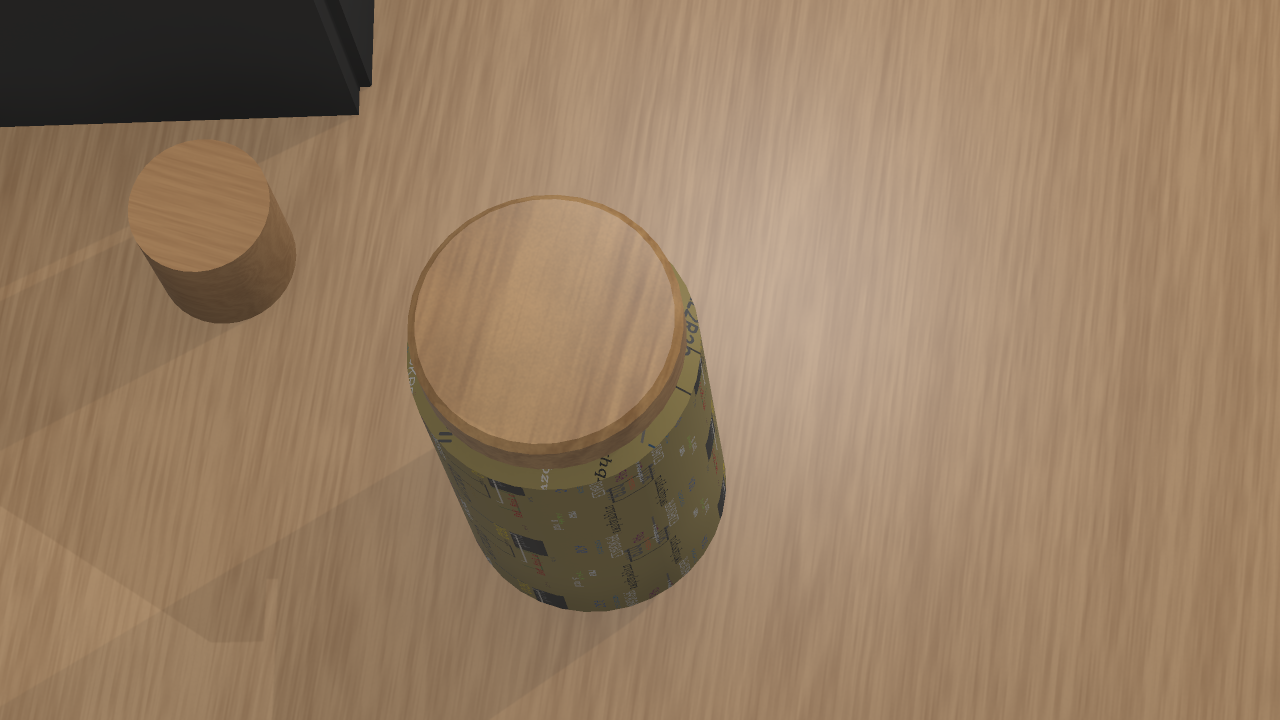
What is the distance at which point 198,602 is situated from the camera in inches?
34.97

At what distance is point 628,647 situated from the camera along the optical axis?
87.4 centimetres

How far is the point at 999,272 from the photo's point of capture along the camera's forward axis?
90.3 cm

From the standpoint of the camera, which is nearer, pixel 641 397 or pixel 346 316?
pixel 641 397

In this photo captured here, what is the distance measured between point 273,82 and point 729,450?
168 mm

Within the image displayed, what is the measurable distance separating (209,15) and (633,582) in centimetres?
19.4

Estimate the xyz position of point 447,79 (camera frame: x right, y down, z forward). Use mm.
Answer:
(-56, -82, 938)

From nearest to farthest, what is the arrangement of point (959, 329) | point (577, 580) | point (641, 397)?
1. point (641, 397)
2. point (577, 580)
3. point (959, 329)

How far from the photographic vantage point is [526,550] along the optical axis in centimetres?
82.6

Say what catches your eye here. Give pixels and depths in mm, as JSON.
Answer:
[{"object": "jar", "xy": [569, 401], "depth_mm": 756}]

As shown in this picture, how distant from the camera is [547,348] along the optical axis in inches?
29.98

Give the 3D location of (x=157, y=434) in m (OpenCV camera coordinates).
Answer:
(-0.137, 0.021, 0.907)

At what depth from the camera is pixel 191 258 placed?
88.1 cm

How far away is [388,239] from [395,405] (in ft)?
0.167

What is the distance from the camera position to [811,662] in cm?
86.8

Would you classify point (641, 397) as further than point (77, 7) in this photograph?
No

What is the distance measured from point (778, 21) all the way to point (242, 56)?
15.7 cm

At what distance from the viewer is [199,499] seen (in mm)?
899
